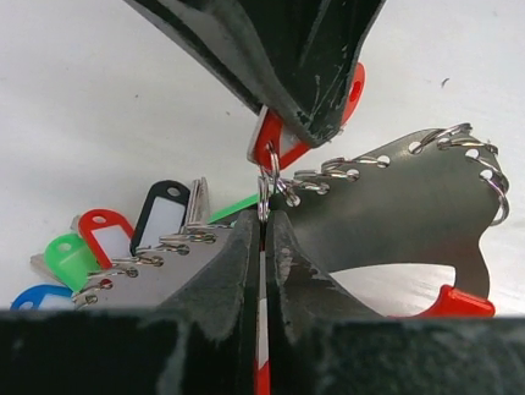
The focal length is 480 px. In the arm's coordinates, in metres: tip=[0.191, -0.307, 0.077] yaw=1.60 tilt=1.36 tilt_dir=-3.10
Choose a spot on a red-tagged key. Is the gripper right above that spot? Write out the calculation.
Red-tagged key: pixel (270, 130)
Where the gripper would land: (263, 220)
Gap right in the image ≈ 0.004 m
Gap up in the image ≈ 0.009 m
Image right, in the arm's axes = (cos(yaw), sin(yaw)) = (cos(1.60), sin(1.60)) = (-0.029, 1.000)
Image up, in the arm's axes = (-sin(yaw), cos(yaw)) = (-1.000, -0.029)
Move = gap right · image right + gap up · image up = 0.004 · (-0.029, 1.000) + 0.009 · (-1.000, -0.029) = (-0.009, 0.004) m
Goal = tip + move = (0.191, -0.307) + (-0.009, 0.004) = (0.182, -0.303) m
Length of the move = √((-0.009)² + 0.004²) = 0.010 m
Lined up (within 0.02 m)? 0.010 < 0.02, so yes
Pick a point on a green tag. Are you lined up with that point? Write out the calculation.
Green tag: pixel (70, 258)
Where the gripper would land: (263, 220)
Gap right in the image ≈ -0.089 m
Gap up in the image ≈ 0.007 m, ignoring height (the point only appears below the landing spot because of the viewpoint)
Image right, in the arm's axes = (cos(yaw), sin(yaw)) = (cos(1.60), sin(1.60)) = (-0.029, 1.000)
Image up, in the arm's axes = (-sin(yaw), cos(yaw)) = (-1.000, -0.029)
Move = gap right · image right + gap up · image up = -0.089 · (-0.029, 1.000) + 0.007 · (-1.000, -0.029) = (-0.004, -0.089) m
Goal = tip + move = (0.191, -0.307) + (-0.004, -0.089) = (0.187, -0.396) m
Length of the move = √((-0.004)² + (-0.089)²) = 0.089 m
Lined up (within 0.02 m)? 0.089 ≥ 0.02, so no
